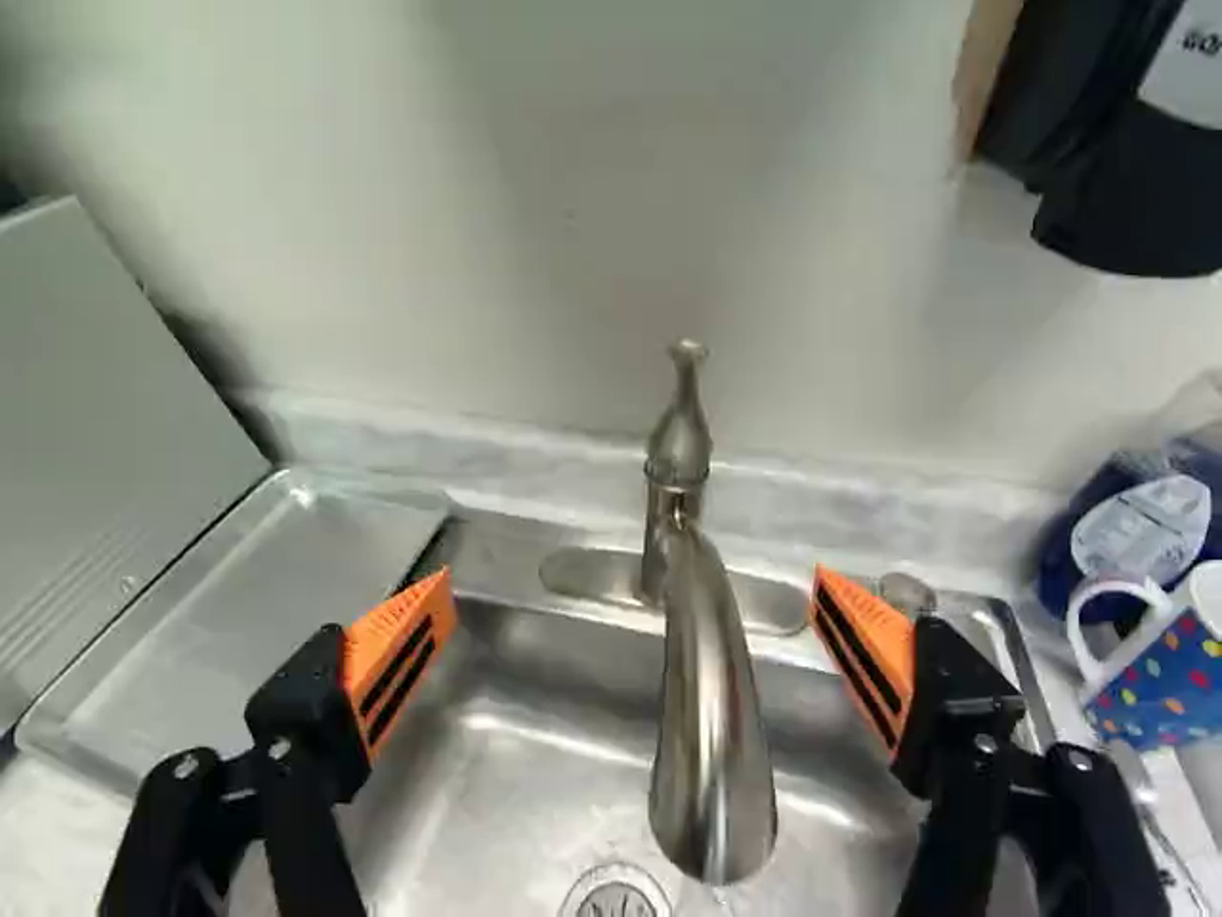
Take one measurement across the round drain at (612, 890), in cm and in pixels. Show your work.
True size ~ 9.1 cm
Opposite edges: (569, 890), (661, 890)
Apparent size = 661 - 569 = 92 px
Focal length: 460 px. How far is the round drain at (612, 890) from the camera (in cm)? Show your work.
Distance from the camera = focal length * true size / apparent size = 460 * 9.1 / 92 = 45.5 cm
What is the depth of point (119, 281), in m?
0.369
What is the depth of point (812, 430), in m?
0.411
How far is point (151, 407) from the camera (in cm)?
40.9
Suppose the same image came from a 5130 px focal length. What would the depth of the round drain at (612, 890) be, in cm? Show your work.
Distance from the camera = focal length * true size / apparent size = 5130 * 9.1 / 92 = 507.4 cm
